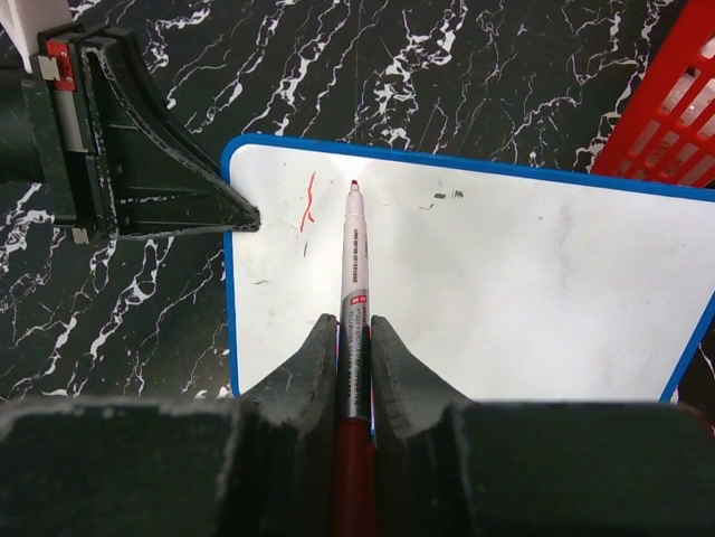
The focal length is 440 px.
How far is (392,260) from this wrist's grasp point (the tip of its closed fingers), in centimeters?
12.8

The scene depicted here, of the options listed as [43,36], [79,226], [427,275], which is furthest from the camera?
[427,275]

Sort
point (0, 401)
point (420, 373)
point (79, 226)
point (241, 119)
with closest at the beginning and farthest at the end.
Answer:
point (420, 373) → point (79, 226) → point (0, 401) → point (241, 119)

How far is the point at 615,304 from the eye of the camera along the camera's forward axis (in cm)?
26.0

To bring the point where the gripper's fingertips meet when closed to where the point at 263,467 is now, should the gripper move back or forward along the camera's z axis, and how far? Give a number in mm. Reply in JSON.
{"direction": "back", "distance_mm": 105}

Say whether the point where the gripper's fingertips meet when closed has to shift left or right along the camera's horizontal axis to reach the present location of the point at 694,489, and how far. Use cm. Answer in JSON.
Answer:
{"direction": "right", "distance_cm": 2.5}

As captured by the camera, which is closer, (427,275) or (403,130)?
(427,275)

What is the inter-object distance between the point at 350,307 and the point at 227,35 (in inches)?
18.68

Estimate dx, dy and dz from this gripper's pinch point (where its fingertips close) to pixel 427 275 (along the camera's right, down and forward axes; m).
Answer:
(0.042, -0.018, 0.124)

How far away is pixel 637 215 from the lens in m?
0.240

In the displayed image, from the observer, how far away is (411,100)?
458mm

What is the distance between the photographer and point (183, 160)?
9.27 inches

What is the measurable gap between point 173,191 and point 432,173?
0.480ft

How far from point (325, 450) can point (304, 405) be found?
0.010m

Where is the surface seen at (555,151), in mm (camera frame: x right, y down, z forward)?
(192, -120, 431)

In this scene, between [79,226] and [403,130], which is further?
[403,130]

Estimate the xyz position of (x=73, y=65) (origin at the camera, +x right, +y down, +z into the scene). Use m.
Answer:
(-0.126, -0.091, 0.189)

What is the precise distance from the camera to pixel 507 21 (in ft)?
1.602

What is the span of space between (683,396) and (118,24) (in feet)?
2.275

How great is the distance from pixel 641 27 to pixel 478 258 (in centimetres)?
41.4

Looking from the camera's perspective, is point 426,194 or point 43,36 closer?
point 43,36

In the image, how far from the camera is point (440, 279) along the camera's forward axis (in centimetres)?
27.3

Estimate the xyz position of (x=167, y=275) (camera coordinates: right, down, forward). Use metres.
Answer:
(-0.181, 0.002, 0.404)

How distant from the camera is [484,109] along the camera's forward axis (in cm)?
45.1

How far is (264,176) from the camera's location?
26.0 cm

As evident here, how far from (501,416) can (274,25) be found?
22.21 inches

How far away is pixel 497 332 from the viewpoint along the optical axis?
28.0 cm
